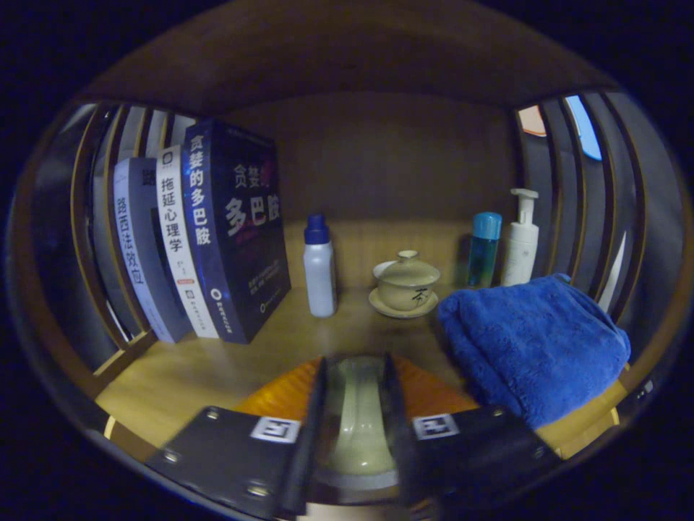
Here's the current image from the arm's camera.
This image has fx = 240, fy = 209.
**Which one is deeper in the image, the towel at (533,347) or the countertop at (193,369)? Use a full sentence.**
As for the countertop at (193,369) and the towel at (533,347), the farther away is the countertop.

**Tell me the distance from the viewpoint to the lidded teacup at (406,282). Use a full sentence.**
Judging by eye, the lidded teacup at (406,282) is 9.6 inches from the camera.

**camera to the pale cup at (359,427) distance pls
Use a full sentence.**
In this image, the depth of the pale cup at (359,427) is roughly 3.2 inches.

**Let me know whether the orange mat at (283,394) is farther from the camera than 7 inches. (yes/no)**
no

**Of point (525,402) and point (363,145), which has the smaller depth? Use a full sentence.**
Comparing point (525,402) with point (363,145), the nearer to the camera is point (525,402).

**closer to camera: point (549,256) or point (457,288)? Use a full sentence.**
When point (549,256) and point (457,288) are compared by distance to the camera, the closer is point (549,256).

